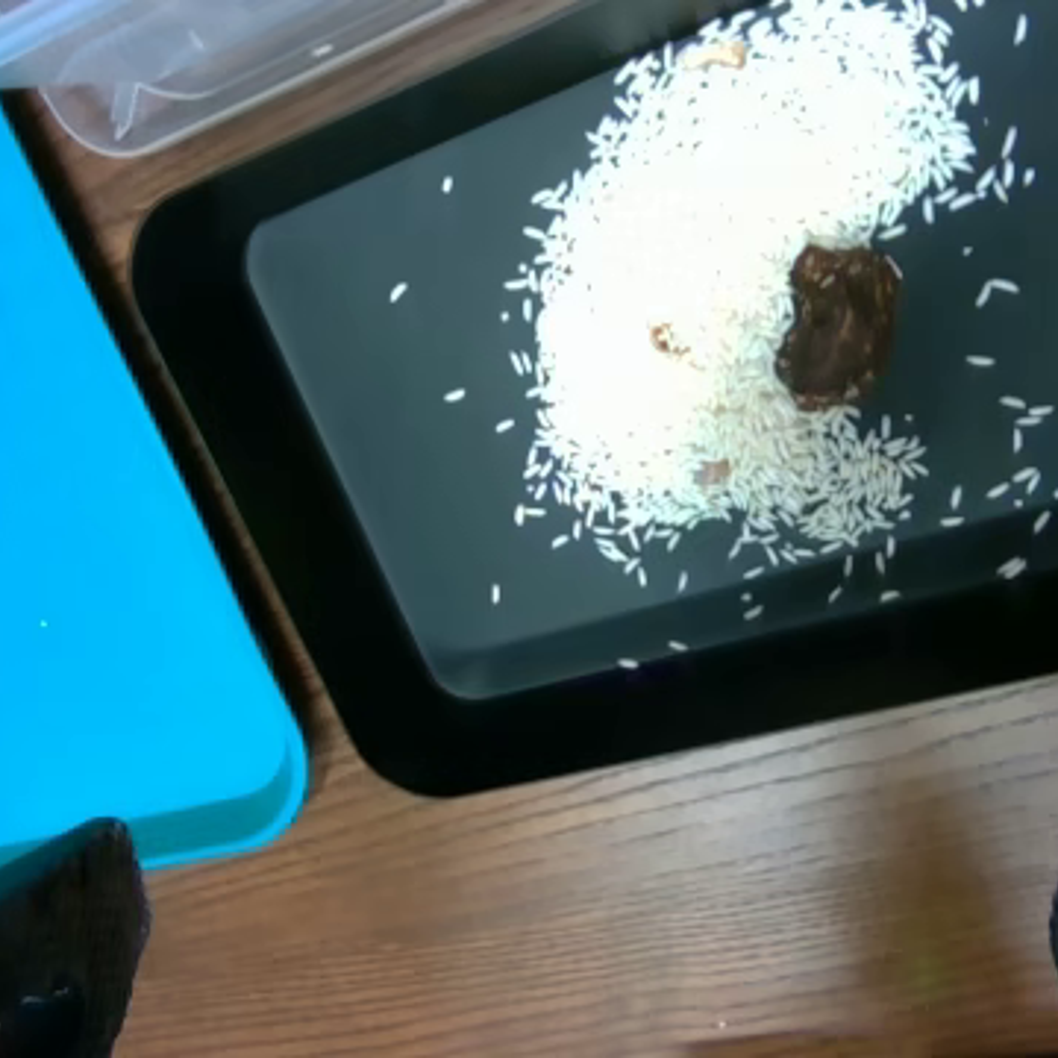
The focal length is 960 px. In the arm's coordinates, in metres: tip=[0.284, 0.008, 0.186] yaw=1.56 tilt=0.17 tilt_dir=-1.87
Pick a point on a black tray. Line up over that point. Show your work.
Black tray: at (521, 724)
Going straight down, the gripper lands at: (708, 409)
Offset right in the picture ~ -0.057 m
Offset up in the picture ~ -0.111 m
Picture right, in the arm's axes = (cos(yaw), sin(yaw)) = (cos(1.56), sin(1.56)) = (0.011, 1.000)
Picture up, in the arm's axes = (-sin(yaw), cos(yaw)) = (-1.000, 0.011)
Move = offset right * picture right + offset up * picture up = -0.057 * (0.011, 1.000) + (-0.111) * (-1.000, 0.011) = (0.110, -0.058) m
New position = tip + move = (0.284, 0.008) + (0.110, -0.058) = (0.394, -0.050) m
Length of the move = sqrt(0.110**2 + (-0.058)**2) = 0.124 m
Lined up before moving (within 0.02 m)? 0.124 >= 0.02, so no
